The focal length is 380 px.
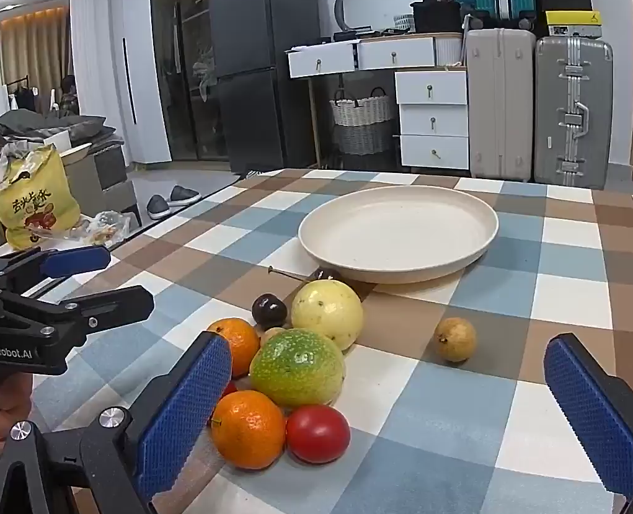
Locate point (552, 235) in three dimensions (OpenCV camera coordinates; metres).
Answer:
(0.282, -0.023, 0.396)

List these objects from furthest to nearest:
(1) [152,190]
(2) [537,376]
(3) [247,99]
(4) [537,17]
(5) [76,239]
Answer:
(1) [152,190], (3) [247,99], (4) [537,17], (5) [76,239], (2) [537,376]

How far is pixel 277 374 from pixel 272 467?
6.2 centimetres

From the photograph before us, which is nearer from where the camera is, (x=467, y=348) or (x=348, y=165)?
(x=467, y=348)

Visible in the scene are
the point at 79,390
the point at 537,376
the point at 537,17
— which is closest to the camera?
the point at 537,376

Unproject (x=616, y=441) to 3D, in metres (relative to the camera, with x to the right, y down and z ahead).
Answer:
(0.060, 0.041, 0.055)

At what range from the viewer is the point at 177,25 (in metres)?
2.740

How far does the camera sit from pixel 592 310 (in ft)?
0.885

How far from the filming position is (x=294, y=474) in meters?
0.208

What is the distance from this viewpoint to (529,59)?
1.464 meters

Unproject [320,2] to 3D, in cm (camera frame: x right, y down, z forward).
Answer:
(-5.3, -183.9, 233.2)

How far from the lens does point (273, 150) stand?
2553 mm

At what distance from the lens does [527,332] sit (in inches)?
10.73

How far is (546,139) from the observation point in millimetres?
1593

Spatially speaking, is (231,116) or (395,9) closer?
(395,9)

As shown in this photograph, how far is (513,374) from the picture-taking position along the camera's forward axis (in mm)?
239

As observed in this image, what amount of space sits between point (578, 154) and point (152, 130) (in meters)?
3.672

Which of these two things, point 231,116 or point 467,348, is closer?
point 467,348

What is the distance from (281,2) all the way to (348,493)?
2655 mm

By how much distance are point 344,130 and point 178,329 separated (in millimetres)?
2105

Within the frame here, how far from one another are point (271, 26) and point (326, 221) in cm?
220.2

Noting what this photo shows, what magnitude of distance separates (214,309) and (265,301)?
0.267ft

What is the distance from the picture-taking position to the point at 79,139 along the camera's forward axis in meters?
1.720
